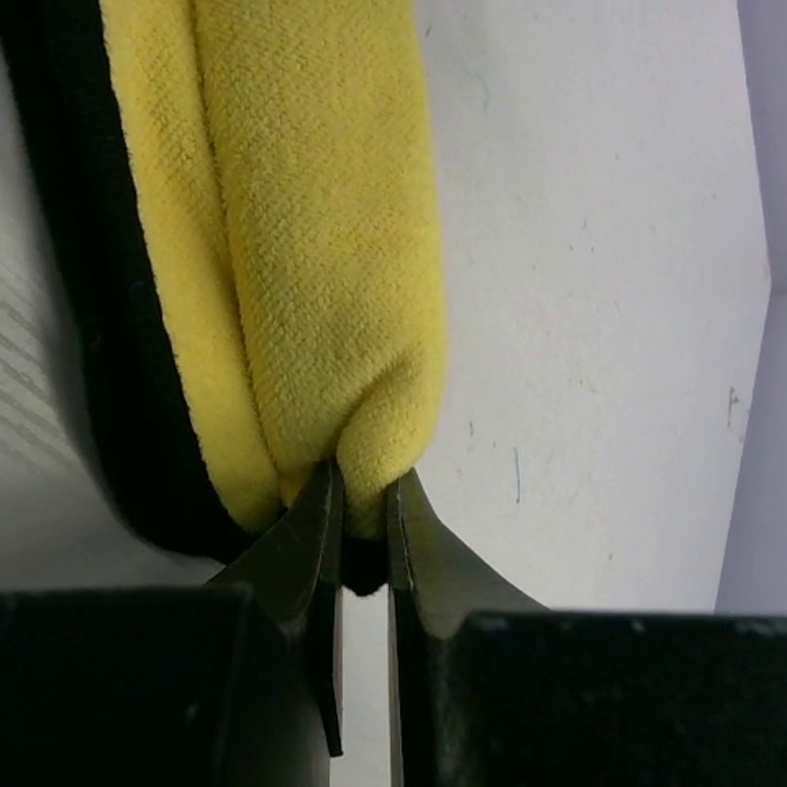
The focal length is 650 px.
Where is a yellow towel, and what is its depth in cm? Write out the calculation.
Position in the image: (272, 113)
Edge pixels: (155, 279), (438, 244)
Apparent span = √((438 - 155)² + (279 - 244)²) = 285 px
True span ≈ 6.1 cm
Distance = focal length × true span / apparent span = 650 × 6.1 / 285 = 13.9 cm
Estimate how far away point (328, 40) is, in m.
0.130
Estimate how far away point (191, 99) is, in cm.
12.6
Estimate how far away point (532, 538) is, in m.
0.289
